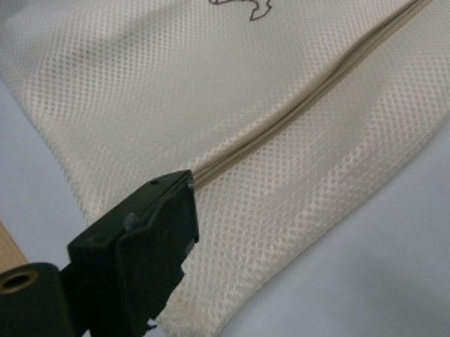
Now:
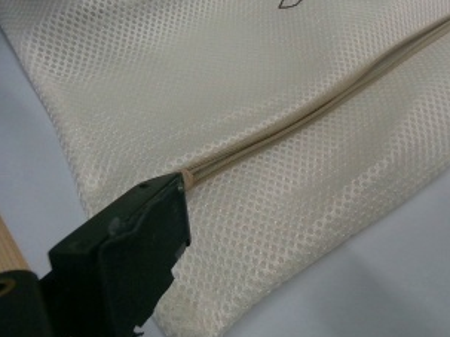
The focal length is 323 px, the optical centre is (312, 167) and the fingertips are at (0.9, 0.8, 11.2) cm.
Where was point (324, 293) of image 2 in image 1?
[312, 281]
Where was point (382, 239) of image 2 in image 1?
[364, 224]
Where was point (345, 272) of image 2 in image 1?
[334, 259]
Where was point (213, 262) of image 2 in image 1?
[206, 265]
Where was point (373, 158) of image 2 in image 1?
[348, 147]
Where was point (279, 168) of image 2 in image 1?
[262, 170]
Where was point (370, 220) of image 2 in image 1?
[351, 207]
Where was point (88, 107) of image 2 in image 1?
[86, 141]
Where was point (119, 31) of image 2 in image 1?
[107, 68]
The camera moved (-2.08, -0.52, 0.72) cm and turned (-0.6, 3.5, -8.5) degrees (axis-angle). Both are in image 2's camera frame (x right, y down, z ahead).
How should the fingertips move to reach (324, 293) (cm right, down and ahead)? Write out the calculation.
Match in image 1: (312, 281)
Lens distortion: small
Without the rotation = (312, 281) rotated by (0.6, -3.5, 8.5) degrees = (276, 275)
Disparity in x = 276 - 324 = -48 px
Pixels from centre = 276 - 312 = -36 px
Depth = (focal length × move right - pixels from centre × move ahead) / disparity = (323 × (-2.08) - (-36) × 0.72) / (-48) = (-671.84 - (-25.92)) / (-48) = -645.92 / (-48) = 13.5 cm
Right of the camera = (x - centre x) × depth / focal length = (324 - 312) × 13.5 / 323 = 0.5 cm
Down from the camera = (y - centre y) × depth / focal length = (293 - 167) × 13.5 / 323 = 5.3 cm
Offset = (right, down, depth) - fingertips = (0.5, 5.3, 13.5) - (0.9, 0.8, 11.2) = (-0.4, 4.5, 2.3) cm
Is that point where the fingertips would close? no
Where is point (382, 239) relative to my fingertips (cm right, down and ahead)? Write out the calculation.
Match in image 1: (364, 224)
Lens distortion: small
Without the rotation = (364, 224) rotated by (0.6, -3.5, 8.5) degrees = (335, 226)
Disparity in x = 335 - 382 = -47 px
Pixels from centre = 335 - 312 = 23 px
Depth = (focal length × move right - pixels from centre × move ahead) / disparity = (323 × (-2.08) - 23 × 0.72) / (-47) = (-671.84 - 16.56) / (-47) = -688.4 / (-47) = 14.6 cm
Right of the camera = (x - centre x) × depth / focal length = (382 - 312) × 14.6 / 323 = 3.2 cm
Down from the camera = (y - centre y) × depth / focal length = (239 - 167) × 14.6 / 323 = 3.3 cm
Offset = (right, down, depth) - fingertips = (3.2, 3.3, 14.6) - (0.9, 0.8, 11.2) = (2.3, 2.5, 3.4) cm
Is that point where the fingertips would close? no
